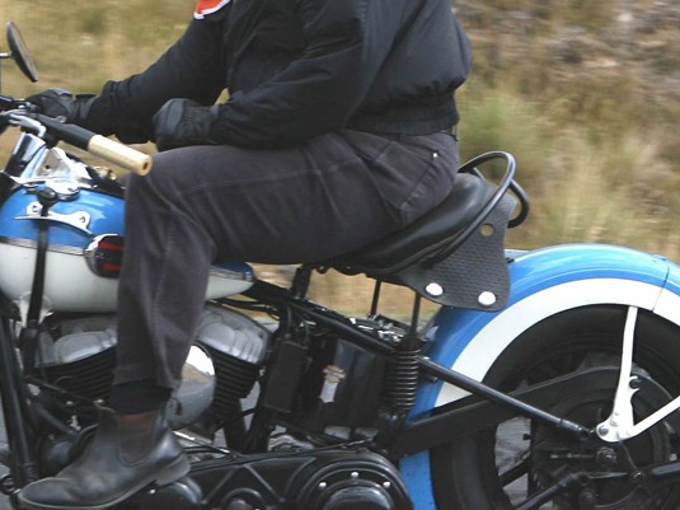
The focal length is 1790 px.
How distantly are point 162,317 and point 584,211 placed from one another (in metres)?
6.06

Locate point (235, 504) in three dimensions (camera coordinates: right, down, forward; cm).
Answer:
(-24, 57, 413)

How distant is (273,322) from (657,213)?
6.62m

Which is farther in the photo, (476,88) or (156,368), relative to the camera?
(476,88)

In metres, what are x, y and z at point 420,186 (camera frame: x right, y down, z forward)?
(0.19, -0.16, 4.20)

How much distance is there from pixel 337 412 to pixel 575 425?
23.0 inches

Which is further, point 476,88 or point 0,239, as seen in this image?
point 476,88

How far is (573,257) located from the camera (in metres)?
4.49

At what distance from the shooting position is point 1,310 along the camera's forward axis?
4.16m

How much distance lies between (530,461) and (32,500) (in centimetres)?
126

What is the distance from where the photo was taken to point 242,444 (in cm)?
435

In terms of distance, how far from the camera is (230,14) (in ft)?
14.2

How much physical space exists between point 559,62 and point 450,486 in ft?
25.5

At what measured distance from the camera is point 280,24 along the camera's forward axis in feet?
13.6

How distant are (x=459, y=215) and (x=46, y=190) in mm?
974

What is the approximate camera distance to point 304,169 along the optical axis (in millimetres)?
4107

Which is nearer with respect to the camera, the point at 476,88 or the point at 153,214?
the point at 153,214

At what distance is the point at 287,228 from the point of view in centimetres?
411

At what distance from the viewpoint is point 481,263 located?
4.31m

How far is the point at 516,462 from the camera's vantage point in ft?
14.9

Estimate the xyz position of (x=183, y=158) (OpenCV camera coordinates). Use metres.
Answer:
(-0.36, -0.22, 4.05)
